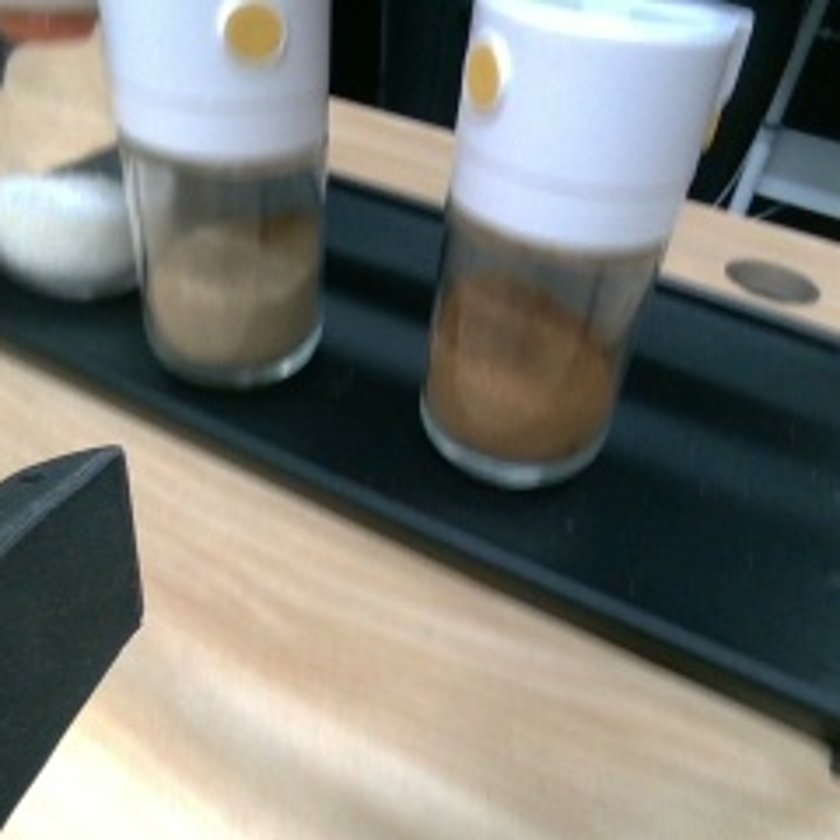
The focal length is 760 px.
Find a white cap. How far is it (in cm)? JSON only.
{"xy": [600, 78], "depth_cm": 15.7}
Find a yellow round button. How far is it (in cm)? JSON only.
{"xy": [246, 47], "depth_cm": 18.4}
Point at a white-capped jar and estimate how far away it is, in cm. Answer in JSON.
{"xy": [54, 215], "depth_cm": 26.4}
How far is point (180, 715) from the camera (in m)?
0.174
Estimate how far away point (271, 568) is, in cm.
21.0
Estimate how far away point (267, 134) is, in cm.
20.0
